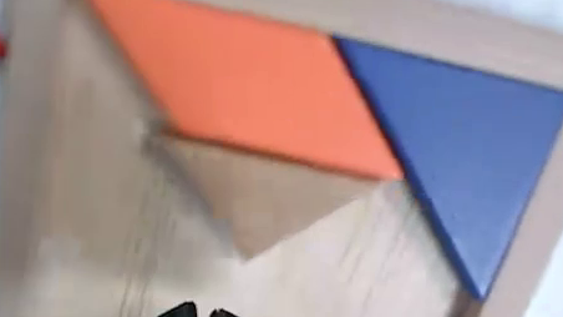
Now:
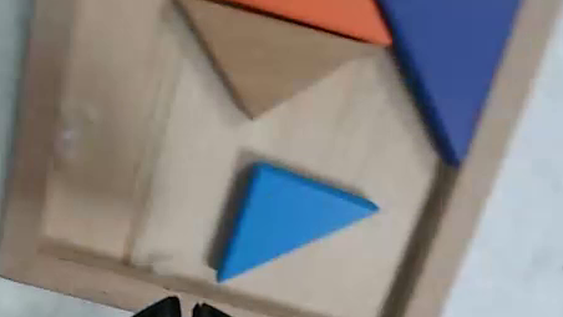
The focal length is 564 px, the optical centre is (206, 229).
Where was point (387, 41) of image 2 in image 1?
[397, 175]
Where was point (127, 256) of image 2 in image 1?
out of view
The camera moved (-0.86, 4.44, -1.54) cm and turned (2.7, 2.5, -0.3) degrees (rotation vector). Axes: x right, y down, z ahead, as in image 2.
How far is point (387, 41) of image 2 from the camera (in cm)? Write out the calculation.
Match in image 1: (397, 175)
Lens distortion: small
With the camera's turn undone = (397, 175) rotated by (-2.7, -2.5, 0.3) degrees = (370, 203)
Parallax in y = 203 − 41 = 162 px
Pixels from centre = 203 − 229 = -26 px
Depth = (focal length × move down − pixels from centre × move ahead) ÷ parallax = (564 × 4.44 − (-26) × (-1.54)) ÷ 162 = (2504.16 − 40.04) ÷ 162 = 2464.12 ÷ 162 = 15.2 cm
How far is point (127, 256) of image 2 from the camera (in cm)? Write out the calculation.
Match in image 1: out of view, so can't triangulate
Depth ≈ 17.3 cm
